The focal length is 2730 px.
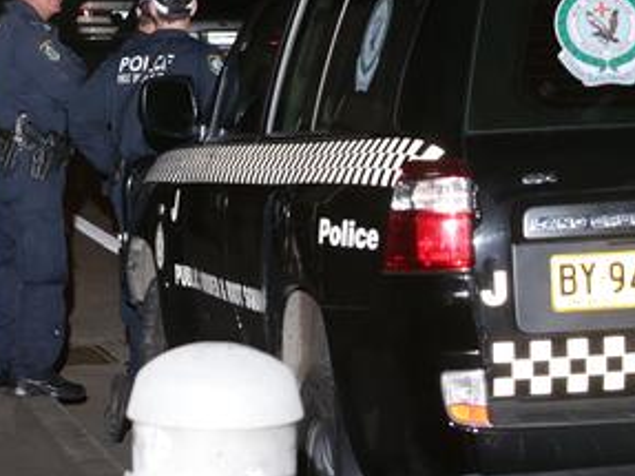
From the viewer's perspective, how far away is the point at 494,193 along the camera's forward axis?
21.5ft

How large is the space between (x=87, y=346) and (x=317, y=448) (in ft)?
19.3

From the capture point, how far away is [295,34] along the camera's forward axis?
818cm

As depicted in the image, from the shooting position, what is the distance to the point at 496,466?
6526mm

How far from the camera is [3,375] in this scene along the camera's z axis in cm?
1150

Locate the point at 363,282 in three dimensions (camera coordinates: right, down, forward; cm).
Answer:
(12, 11, 684)

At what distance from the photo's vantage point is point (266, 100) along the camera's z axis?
27.2ft

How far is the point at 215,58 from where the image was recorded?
11.1 metres

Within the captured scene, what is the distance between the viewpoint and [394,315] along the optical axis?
6682mm

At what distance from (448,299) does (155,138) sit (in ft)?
8.68

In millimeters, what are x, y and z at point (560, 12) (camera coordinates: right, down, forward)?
(607, -563, 6808)

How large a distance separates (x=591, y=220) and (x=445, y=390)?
0.54 m

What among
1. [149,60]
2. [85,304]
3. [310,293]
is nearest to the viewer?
[310,293]

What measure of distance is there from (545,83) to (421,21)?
1.27ft

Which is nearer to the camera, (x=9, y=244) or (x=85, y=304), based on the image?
(x=9, y=244)

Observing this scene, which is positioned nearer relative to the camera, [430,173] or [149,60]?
[430,173]

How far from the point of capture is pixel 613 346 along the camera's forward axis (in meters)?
6.57

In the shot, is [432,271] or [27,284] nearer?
[432,271]

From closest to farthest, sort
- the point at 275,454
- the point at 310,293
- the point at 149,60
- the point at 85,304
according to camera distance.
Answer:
the point at 275,454 → the point at 310,293 → the point at 149,60 → the point at 85,304

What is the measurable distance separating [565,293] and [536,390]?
244mm

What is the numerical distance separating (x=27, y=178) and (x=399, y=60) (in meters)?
4.16

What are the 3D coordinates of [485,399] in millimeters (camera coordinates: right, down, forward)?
(402, 386, 6546)

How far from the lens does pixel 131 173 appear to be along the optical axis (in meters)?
10.7
